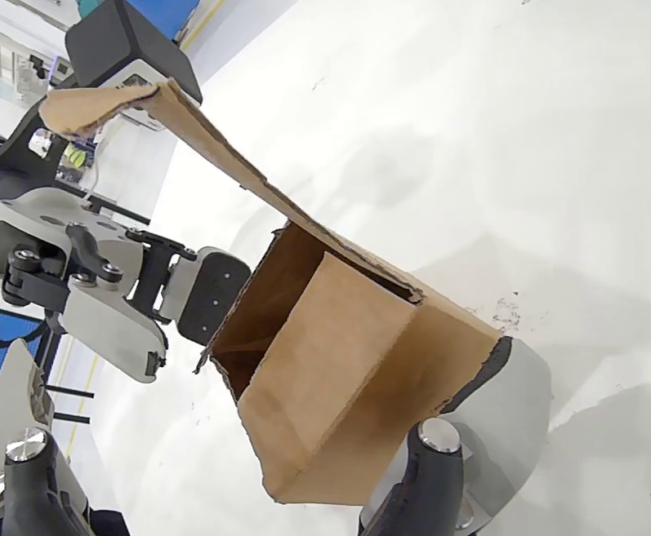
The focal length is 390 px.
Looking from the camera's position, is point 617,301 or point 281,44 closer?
point 617,301

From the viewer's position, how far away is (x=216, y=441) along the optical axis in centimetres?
29.1

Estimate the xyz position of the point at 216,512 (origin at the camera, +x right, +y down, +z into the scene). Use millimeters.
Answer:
(-79, 179, 259)

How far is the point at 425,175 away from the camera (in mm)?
237

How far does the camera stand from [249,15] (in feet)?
8.310

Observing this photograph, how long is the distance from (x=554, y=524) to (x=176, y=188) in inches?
23.04

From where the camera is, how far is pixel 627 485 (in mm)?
128

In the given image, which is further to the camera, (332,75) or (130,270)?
(332,75)

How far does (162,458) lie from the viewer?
0.345 meters

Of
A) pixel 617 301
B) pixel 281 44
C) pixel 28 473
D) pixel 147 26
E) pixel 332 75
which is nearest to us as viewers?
pixel 28 473

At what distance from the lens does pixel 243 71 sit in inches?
20.18

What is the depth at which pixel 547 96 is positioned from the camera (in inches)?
7.86

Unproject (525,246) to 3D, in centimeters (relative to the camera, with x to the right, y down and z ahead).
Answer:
(8.0, -0.8, 18.2)

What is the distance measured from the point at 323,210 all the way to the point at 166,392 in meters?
0.257

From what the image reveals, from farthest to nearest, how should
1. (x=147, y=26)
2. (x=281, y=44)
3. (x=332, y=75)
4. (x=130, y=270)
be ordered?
(x=281, y=44), (x=332, y=75), (x=130, y=270), (x=147, y=26)

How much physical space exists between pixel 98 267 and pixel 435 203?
0.558 ft

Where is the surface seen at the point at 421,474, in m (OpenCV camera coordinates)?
(0.017, 0.038, 0.073)

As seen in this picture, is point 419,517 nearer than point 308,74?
Yes

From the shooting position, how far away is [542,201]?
18.4 centimetres

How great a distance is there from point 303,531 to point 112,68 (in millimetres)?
248

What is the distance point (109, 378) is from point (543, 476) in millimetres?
604

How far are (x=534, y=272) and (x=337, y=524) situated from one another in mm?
149

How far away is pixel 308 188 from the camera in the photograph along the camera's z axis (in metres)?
0.319
